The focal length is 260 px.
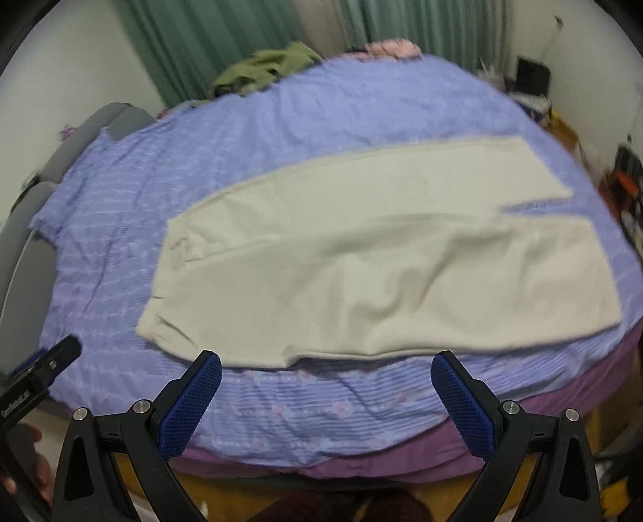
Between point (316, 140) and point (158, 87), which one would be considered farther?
point (158, 87)

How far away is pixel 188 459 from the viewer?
31.0cm

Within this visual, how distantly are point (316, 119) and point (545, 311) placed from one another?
2.301 feet

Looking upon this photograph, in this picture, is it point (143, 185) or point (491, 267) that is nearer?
point (491, 267)

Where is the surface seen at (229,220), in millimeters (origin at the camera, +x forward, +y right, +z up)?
(494, -185, 82)

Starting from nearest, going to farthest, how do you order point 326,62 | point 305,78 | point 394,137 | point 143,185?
1. point 394,137
2. point 143,185
3. point 305,78
4. point 326,62

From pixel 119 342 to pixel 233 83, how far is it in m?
1.311

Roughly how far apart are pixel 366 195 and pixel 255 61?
1222 mm

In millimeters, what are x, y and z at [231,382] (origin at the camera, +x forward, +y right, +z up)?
(337, -135, -179)

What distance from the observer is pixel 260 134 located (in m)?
0.671

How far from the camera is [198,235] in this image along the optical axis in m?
0.493

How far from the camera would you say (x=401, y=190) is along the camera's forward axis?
0.434 metres

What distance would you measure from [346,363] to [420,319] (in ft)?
0.372

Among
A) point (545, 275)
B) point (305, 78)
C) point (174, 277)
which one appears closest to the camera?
point (545, 275)

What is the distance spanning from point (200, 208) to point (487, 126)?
784mm

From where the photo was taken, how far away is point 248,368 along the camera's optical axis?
0.343 meters

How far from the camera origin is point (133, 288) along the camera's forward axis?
49.6 cm

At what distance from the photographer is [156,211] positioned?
61.5cm

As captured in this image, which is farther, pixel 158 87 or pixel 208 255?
pixel 158 87

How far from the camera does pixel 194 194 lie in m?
0.596

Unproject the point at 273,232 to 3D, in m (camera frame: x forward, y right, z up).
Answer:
(0.441, -0.084, 0.051)

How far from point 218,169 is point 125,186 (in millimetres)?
456

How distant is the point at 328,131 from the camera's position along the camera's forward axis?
23.65 inches
